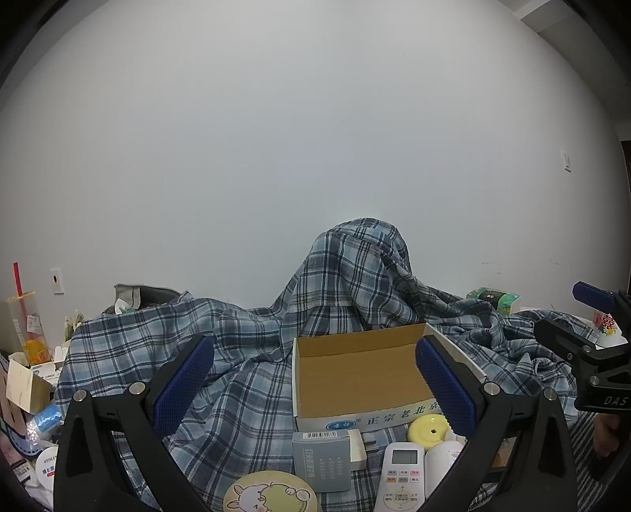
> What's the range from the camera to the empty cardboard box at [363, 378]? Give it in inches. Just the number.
13.0
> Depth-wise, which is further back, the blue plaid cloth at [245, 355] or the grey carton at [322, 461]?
blue plaid cloth
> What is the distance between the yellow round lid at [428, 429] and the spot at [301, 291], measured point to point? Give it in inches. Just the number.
10.6
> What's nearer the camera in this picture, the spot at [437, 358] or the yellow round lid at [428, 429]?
spot at [437, 358]
